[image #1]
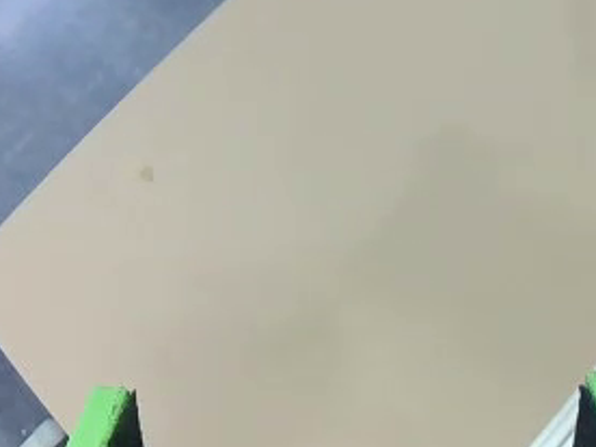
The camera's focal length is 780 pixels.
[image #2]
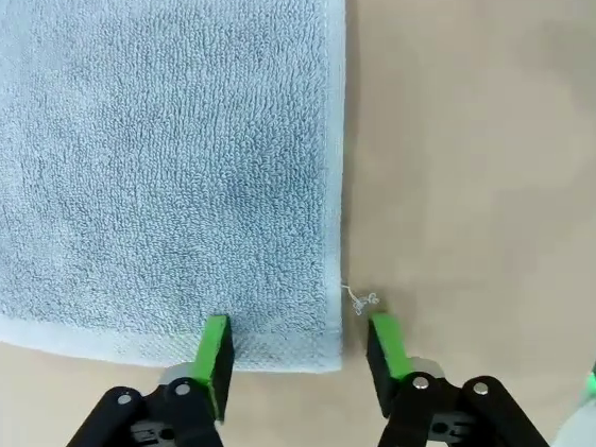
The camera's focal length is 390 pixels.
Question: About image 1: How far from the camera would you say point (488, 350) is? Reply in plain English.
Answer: I'd say 72.1 cm.

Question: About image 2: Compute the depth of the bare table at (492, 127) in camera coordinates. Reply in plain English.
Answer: Roughly 12.3 cm.

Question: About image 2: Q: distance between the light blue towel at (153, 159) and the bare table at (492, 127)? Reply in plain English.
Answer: Around 12.2 cm.

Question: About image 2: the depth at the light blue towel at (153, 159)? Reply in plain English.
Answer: Approximately 13.1 cm.

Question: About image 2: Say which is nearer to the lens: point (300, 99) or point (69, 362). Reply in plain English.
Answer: Point (300, 99) sits closer.

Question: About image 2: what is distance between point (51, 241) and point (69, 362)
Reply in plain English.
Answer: Estimated: 6.9 cm.

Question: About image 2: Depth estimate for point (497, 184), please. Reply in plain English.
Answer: Depth: 12.9 cm.

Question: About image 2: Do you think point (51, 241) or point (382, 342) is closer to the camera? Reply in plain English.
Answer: Point (382, 342) is in front.

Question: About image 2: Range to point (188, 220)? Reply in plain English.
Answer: About 13.9 cm.

